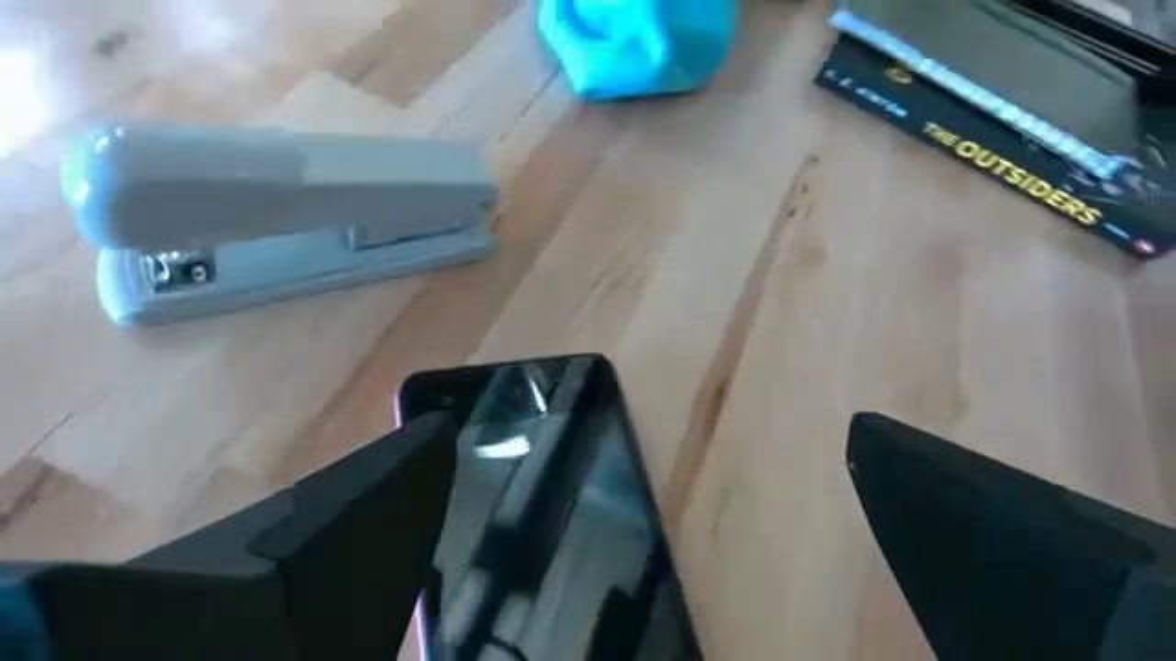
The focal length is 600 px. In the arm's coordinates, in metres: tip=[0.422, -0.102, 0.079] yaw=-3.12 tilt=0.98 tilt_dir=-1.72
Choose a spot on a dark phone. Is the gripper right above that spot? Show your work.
Dark phone: at (542, 505)
Spot straight below the gripper: (563, 551)
Error right in the image ≈ -0.006 m
Error up in the image ≈ 0.013 m
Image right, in the arm's axes = (cos(yaw), sin(yaw)) = (cos(-3.12), sin(-3.12)) = (-1.000, -0.022)
Image up, in the arm's axes = (-sin(yaw), cos(yaw)) = (0.022, -1.000)
Move = error right × image right + error up × image up = -0.006 × (-1.000, -0.022) + 0.013 × (0.022, -1.000) = (0.006, -0.013) m
Goal = tip + move = (0.422, -0.102) + (0.006, -0.013) = (0.428, -0.115) m
Distance to move = √(0.006² + (-0.013)²) = 0.014 m
Lined up (within 0.02 m)? 0.014 < 0.02, so yes
